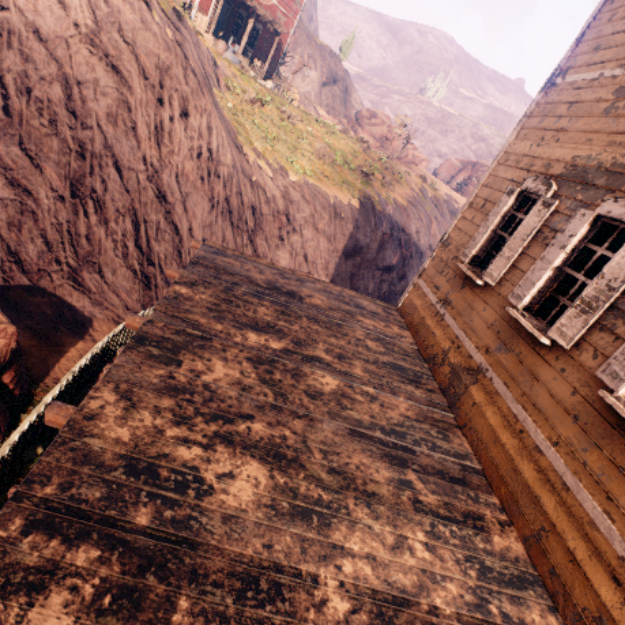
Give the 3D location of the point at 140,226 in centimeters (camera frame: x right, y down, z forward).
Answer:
(-516, -254, 1271)

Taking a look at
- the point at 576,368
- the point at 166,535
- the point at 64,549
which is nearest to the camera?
the point at 64,549

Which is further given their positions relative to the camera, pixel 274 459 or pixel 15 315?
pixel 15 315

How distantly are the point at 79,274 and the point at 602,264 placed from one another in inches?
483

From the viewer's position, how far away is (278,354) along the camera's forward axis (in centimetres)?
589

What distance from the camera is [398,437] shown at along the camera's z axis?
5188 mm

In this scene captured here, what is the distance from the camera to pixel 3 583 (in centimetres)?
225

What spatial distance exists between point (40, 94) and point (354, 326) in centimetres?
1053

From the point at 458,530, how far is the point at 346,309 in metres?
4.87

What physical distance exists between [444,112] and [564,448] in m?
88.7

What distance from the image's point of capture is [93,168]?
38.9 feet

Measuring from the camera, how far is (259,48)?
109 ft

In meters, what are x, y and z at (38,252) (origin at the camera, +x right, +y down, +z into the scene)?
(-7.07, -1.54, 10.68)

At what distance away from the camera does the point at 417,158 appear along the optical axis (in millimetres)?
52328

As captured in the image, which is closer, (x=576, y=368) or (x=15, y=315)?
(x=576, y=368)

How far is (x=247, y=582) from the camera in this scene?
2852mm

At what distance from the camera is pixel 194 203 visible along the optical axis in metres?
14.2

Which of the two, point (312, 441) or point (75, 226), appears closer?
point (312, 441)

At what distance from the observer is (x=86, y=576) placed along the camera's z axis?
246cm

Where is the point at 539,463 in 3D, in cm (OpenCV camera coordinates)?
(231, 156, 464)

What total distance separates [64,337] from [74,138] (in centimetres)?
564

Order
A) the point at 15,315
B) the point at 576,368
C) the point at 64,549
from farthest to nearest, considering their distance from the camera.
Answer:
the point at 15,315
the point at 576,368
the point at 64,549

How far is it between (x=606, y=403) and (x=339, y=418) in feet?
8.42
